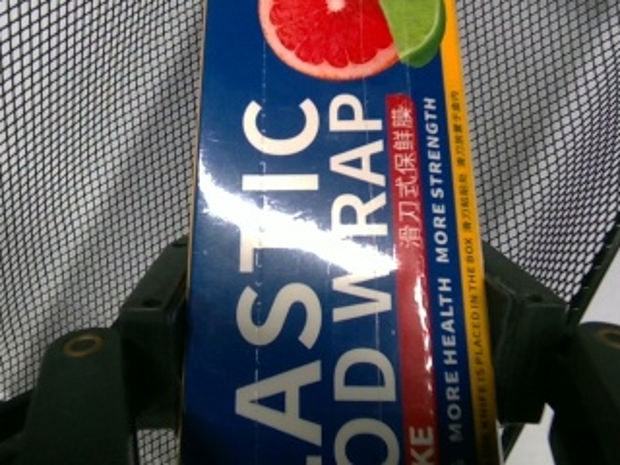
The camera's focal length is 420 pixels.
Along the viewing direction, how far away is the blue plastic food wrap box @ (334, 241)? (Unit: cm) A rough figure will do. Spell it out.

Eight centimetres

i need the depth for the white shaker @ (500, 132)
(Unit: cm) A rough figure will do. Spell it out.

Not in frame

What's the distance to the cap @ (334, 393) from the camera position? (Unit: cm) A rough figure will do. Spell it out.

Cap not found

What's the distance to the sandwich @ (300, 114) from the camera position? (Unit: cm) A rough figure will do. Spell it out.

Not in view

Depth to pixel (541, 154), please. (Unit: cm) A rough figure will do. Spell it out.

Eighteen centimetres

